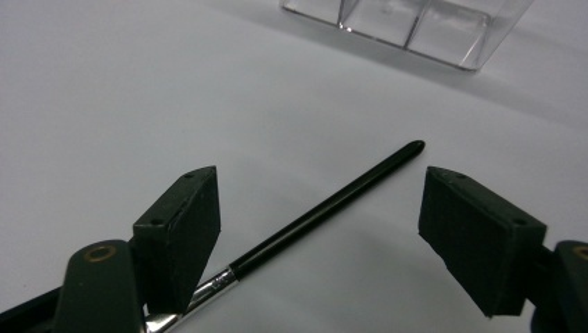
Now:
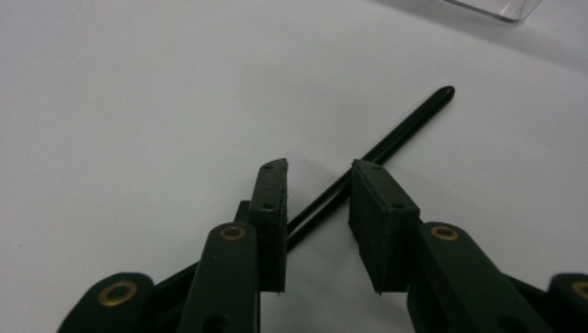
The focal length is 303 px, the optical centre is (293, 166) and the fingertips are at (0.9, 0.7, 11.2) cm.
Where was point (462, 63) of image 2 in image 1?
[428, 108]
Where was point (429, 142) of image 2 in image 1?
[398, 186]
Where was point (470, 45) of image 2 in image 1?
[435, 92]
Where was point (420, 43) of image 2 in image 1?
[391, 91]
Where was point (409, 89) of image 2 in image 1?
[382, 135]
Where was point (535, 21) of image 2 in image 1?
[490, 71]
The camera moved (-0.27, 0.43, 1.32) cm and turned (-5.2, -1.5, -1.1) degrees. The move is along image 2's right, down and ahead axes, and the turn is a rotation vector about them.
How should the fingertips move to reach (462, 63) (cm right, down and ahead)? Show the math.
Match in image 1: (428, 108)
Lens distortion: small
With the camera's turn undone = (428, 108) rotated by (5.2, 1.5, 1.1) degrees = (442, 81)
Disparity in x = 442 − 462 = -20 px
Pixels from centre = 442 − 293 = 149 px
Depth = (focal length × move right − pixels from centre × move ahead) ÷ disparity = (303 × (-0.27) − 149 × 1.32) ÷ (-20) = (-81.81 − 196.68) ÷ (-20) = -278.49 ÷ (-20) = 13.9 cm
Right of the camera = (x − centre x) × depth ÷ focal length = (462 − 293) × 13.9 ÷ 303 = 7.8 cm
Down from the camera = (y − centre y) × depth ÷ focal length = (63 − 166) × 13.9 ÷ 303 = -4.7 cm
From the fingertips = (right, down, depth) − fingertips = (7.8, -4.7, 13.9) − (0.9, 0.7, 11.2) = (6.9, -5.4, 2.7) cm
Between the fingers? no
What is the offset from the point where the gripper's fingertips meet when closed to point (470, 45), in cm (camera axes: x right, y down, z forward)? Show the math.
Match in image 1: (435, 92)
Lens distortion: small, but the point shifts too little to triangulate reliably
Depth by eye ≈ 14.1 cm
Right of the camera ≈ 8.4 cm
Down from the camera ≈ -5.7 cm
From the fingertips = (right, down, depth) − fingertips = (8.4, -5.7, 14.1) − (0.9, 0.7, 11.2) = (7.5, -6.4, 2.9) cm
Between the fingers? no
